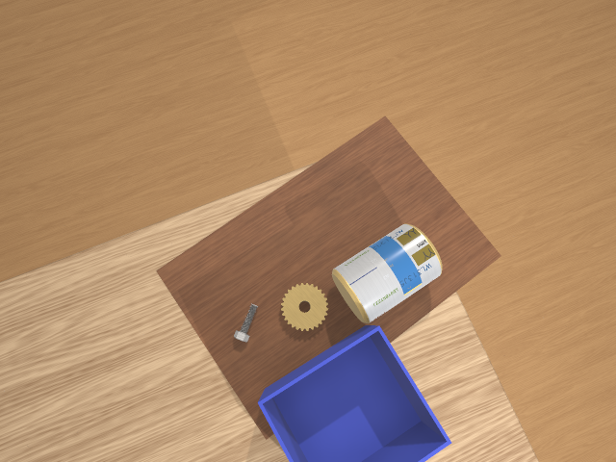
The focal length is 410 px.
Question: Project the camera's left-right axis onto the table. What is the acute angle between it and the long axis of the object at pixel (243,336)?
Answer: About 68°

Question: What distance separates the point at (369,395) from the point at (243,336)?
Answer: About 16.4 cm

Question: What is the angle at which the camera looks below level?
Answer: About 77°

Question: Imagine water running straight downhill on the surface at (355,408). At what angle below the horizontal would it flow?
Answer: About 0°

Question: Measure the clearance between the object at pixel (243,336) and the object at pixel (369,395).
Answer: About 5.8 cm

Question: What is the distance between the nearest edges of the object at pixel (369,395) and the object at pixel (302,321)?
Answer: About 2.9 cm

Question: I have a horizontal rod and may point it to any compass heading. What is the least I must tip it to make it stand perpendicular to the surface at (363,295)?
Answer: About 80°

